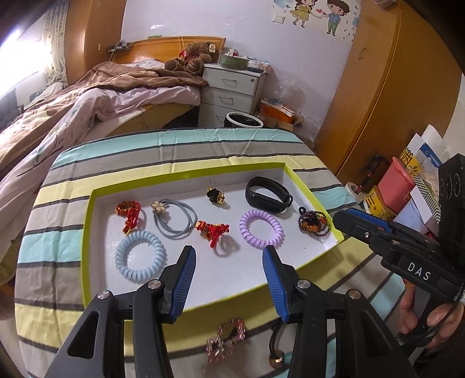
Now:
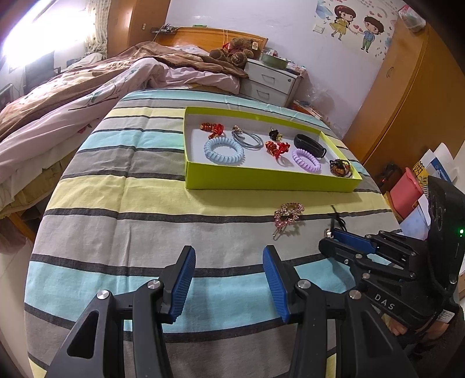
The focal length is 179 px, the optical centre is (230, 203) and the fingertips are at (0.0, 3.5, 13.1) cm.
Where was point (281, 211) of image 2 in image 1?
[214, 340]
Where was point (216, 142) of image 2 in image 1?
[129, 242]
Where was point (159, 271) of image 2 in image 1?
out of view
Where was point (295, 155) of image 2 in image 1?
[242, 228]
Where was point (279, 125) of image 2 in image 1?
[222, 175]
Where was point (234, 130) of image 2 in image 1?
[155, 209]
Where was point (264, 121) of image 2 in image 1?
[200, 177]
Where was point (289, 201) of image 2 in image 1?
[227, 318]
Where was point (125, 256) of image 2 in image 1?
out of view
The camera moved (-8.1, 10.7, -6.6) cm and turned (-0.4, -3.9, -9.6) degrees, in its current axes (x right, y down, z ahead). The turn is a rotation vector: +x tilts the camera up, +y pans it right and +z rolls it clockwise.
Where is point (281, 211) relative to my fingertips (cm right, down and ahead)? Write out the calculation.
Same point in image 1: (214, 340)
Lens distortion: too large to triangulate
Depth by eye ≈ 19.2 cm
Right of the camera = (x − centre x) × depth ÷ focal length = (281 − 230) × 19.2 ÷ 179 = 5.5 cm
Down from the camera = (y − centre y) × depth ÷ focal length = (211 − 203) × 19.2 ÷ 179 = 0.9 cm
Offset = (right, down, depth) − fingertips = (5.5, 0.9, 19.2) − (0.0, 3.5, 13.1) = (5.5, -2.6, 6.1) cm
Would the fingertips close on that exact spot? no
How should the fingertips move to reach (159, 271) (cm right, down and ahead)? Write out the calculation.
Same point in image 1: out of view, so can't triangulate
Depth by eye ≈ 12.4 cm
Right of the camera ≈ -5.5 cm
Down from the camera ≈ 5.3 cm
Offset = (right, down, depth) − fingertips = (-5.5, 5.3, 12.4) − (0.0, 3.5, 13.1) = (-5.5, 1.8, -0.7) cm
Would the fingertips close on that exact spot? no
